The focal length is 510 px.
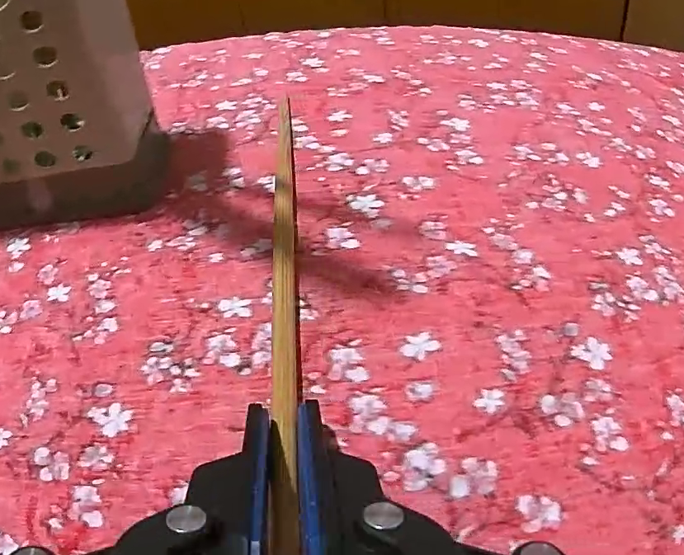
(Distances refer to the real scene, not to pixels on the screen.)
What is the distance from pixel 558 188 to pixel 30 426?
21.6 centimetres

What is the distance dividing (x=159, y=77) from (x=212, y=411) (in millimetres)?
223

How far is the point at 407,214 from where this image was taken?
18.8cm

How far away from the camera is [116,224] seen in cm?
19.0

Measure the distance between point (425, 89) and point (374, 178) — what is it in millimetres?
84

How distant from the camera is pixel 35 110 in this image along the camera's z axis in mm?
155

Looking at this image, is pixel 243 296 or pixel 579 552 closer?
pixel 579 552

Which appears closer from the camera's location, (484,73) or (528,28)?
(484,73)

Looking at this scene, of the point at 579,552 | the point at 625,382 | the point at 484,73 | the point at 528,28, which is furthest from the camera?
the point at 528,28

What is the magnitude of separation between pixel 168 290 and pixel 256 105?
12.4cm

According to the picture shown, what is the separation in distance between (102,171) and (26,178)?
0.035 meters

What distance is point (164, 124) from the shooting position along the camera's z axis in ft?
0.784

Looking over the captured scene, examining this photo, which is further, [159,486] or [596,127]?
[596,127]

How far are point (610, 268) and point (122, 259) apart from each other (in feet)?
0.591

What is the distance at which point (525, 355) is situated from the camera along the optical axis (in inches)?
5.75

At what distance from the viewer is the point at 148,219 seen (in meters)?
0.191

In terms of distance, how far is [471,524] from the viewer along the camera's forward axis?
0.114 metres

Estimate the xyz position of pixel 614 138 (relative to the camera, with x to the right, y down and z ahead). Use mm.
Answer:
(141, -71, 228)

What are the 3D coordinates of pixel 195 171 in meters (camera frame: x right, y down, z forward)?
(-0.063, -0.046, 0.211)

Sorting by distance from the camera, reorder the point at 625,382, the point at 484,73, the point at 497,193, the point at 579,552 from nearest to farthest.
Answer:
the point at 579,552 → the point at 625,382 → the point at 497,193 → the point at 484,73

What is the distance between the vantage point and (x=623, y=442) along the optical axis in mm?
125

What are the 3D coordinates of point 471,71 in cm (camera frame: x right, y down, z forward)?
(7.7, -11.9, 27.3)

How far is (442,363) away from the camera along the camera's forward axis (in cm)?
14.5
